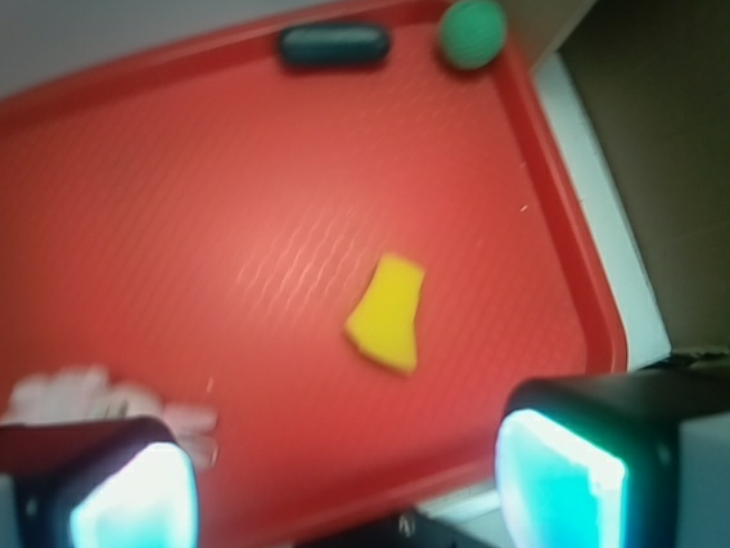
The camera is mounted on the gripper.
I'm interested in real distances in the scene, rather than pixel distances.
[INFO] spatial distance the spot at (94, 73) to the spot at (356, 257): 201 millimeters
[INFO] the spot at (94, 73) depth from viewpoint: 252 millimeters
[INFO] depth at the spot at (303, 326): 246 millimeters
